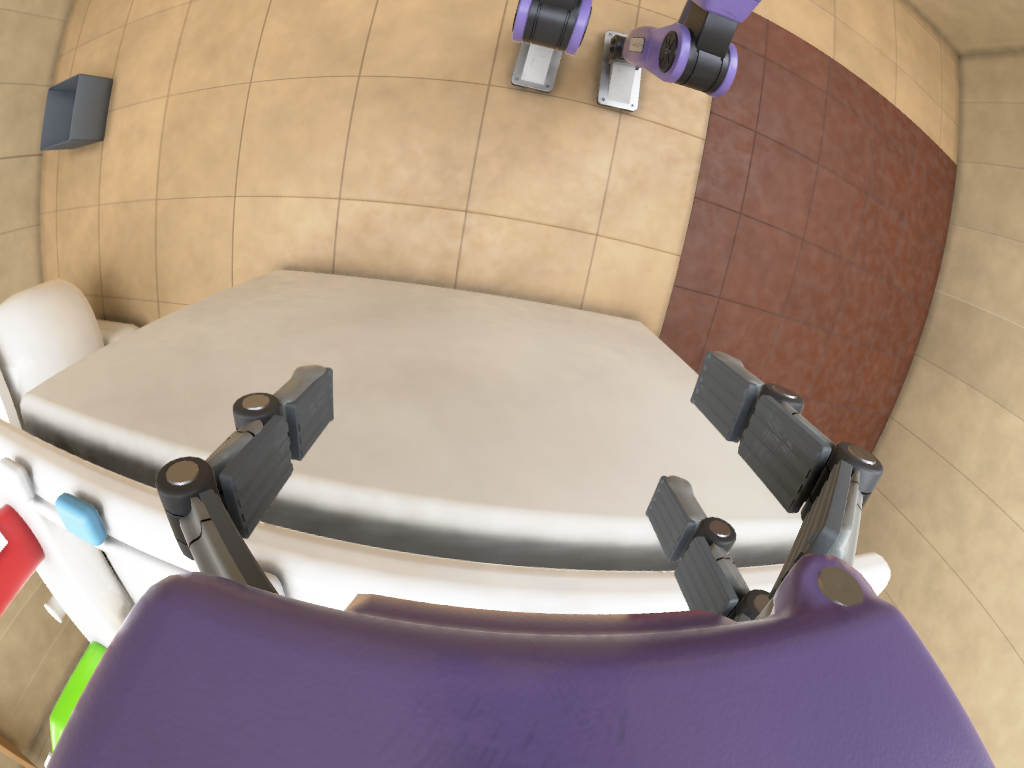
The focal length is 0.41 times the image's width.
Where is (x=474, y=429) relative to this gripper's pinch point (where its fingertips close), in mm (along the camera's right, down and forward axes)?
(-36, 32, 261)

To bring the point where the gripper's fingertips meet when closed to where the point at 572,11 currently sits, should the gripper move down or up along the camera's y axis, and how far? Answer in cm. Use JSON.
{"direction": "up", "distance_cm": 46.9}

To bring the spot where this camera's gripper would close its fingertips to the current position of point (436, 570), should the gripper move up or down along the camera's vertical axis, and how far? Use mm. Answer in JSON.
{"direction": "down", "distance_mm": 104}

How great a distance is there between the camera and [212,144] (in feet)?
2.608

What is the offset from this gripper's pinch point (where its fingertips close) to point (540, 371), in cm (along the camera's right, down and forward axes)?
(4.0, -3.0, 43.5)

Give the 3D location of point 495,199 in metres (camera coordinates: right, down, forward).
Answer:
(-0.039, -0.435, 0.918)

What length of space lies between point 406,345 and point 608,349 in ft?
1.190

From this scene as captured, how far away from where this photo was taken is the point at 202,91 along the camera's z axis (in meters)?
0.723

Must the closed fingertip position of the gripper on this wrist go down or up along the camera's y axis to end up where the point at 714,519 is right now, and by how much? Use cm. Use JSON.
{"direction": "down", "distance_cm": 3.7}

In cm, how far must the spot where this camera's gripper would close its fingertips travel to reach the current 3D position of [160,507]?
27.2

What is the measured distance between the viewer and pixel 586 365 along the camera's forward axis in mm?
640

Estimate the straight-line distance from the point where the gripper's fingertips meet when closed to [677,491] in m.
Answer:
0.070

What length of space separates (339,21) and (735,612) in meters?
1.241

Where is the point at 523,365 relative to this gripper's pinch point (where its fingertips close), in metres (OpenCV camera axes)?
(0.017, -0.039, 0.445)

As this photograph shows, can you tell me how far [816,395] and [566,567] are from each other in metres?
1.309

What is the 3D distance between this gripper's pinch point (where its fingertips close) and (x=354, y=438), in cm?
25.3

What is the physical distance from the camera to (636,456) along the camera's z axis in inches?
16.19

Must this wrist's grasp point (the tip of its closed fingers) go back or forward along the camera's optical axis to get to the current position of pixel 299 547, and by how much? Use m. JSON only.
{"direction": "forward", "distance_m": 0.083}

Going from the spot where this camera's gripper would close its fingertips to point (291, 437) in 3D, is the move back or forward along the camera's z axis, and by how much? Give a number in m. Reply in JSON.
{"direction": "back", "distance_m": 0.033}

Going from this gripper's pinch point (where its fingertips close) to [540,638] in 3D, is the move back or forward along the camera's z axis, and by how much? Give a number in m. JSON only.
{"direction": "back", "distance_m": 0.116}
